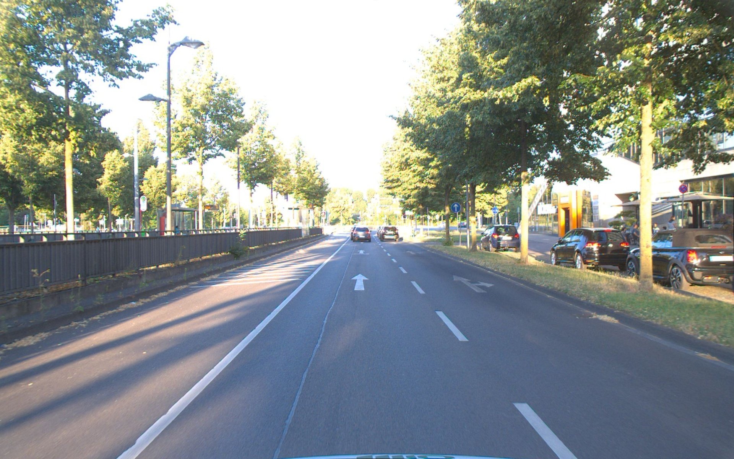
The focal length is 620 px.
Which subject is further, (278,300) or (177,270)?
(177,270)

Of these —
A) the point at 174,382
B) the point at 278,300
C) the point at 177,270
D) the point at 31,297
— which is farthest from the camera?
the point at 177,270

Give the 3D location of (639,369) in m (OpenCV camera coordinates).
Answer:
(3.08, 1.58, 7.14)

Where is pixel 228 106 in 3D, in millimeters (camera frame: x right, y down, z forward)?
(-5270, -4134, 22520)

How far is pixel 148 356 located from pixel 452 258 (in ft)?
78.5

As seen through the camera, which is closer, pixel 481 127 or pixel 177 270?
pixel 177 270

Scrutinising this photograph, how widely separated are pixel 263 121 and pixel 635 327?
2560 centimetres

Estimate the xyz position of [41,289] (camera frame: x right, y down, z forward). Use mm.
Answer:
(-5457, 1002, 10166)

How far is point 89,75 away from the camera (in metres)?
12.1

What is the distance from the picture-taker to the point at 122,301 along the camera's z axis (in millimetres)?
11968

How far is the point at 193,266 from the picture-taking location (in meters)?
19.0

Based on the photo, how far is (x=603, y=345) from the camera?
8.62 meters

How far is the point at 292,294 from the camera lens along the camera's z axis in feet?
47.4

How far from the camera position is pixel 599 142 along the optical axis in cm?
2340

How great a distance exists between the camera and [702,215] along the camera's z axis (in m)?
34.6

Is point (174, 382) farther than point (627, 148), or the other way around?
point (627, 148)

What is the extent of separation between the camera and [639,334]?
9577 mm

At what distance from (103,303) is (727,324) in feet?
33.2

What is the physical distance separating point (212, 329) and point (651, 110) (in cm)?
1015

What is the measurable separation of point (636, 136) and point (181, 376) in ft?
35.8

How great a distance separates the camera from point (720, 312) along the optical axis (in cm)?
1004

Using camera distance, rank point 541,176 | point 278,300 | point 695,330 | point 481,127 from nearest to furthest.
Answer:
point 695,330
point 278,300
point 481,127
point 541,176

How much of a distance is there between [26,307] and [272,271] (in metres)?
12.7
